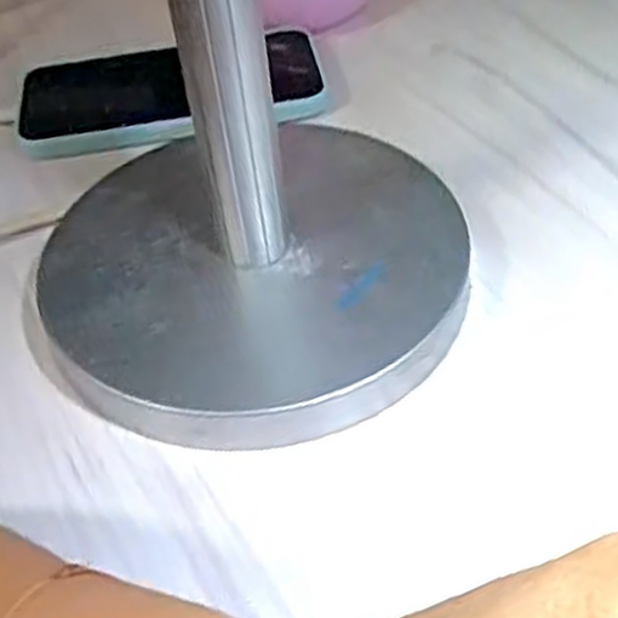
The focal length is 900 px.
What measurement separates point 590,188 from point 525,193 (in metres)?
0.04

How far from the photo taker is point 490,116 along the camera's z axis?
18.45 inches

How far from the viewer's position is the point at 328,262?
1.207 ft

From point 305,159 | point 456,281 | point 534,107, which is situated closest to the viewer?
point 456,281

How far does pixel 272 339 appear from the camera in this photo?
34.1 centimetres

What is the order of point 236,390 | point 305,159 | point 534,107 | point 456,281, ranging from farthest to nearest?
point 534,107 → point 305,159 → point 456,281 → point 236,390

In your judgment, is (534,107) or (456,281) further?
(534,107)

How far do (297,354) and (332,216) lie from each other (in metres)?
0.08

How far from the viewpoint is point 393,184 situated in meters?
0.41

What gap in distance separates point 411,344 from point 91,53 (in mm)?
303

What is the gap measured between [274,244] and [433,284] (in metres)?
0.07

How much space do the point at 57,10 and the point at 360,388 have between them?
1.311 ft

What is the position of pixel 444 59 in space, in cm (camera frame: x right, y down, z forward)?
(7.9, -14.4, 52.0)

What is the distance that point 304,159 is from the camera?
428mm

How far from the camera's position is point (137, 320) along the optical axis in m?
0.35

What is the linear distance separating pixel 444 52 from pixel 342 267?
217 mm

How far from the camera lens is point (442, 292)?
0.35 metres

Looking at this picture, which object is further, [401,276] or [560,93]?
[560,93]

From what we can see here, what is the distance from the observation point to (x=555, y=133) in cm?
45.7

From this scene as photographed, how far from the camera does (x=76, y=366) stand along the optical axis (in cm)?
34.9

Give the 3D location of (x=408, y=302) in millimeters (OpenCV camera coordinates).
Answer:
(39, -3, 350)

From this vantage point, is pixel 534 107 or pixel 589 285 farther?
pixel 534 107

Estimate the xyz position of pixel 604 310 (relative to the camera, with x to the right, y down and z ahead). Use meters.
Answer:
(0.128, 0.001, 0.382)
